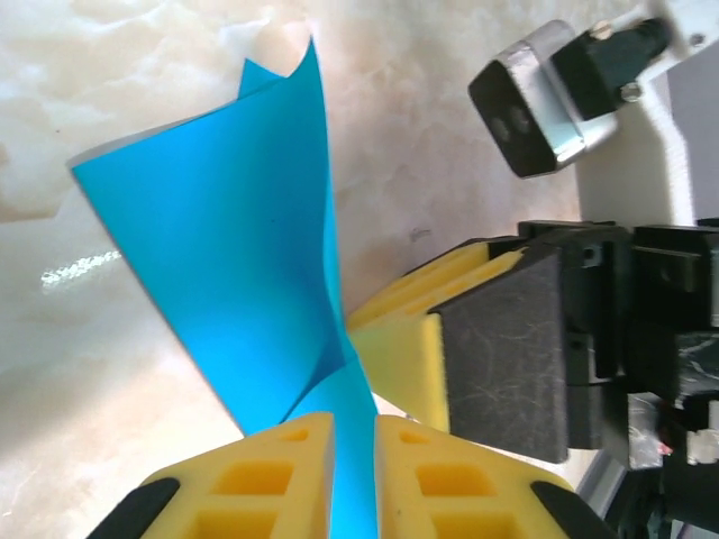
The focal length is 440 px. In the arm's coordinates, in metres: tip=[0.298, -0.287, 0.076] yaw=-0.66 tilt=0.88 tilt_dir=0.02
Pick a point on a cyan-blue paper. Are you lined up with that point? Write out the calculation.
Cyan-blue paper: at (216, 207)
Where the gripper would land if lowered vertically: (222, 388)
Gap right in the picture: about -0.003 m
Gap up in the picture: about 0.057 m
Picture right, in the arm's axes = (cos(yaw), sin(yaw)) = (cos(-0.66), sin(-0.66)) = (0.790, -0.613)
Picture up, in the arm's axes = (-sin(yaw), cos(yaw)) = (0.613, 0.790)
Move = gap right * picture right + gap up * picture up = -0.003 * (0.790, -0.613) + 0.057 * (0.613, 0.790) = (0.033, 0.047) m
Goal = tip + move = (0.298, -0.287) + (0.033, 0.047) = (0.331, -0.240) m
Length of the move = sqrt(0.033^2 + 0.047^2) = 0.057 m
Lined up (within 0.02 m)? 0.057 >= 0.02, so no
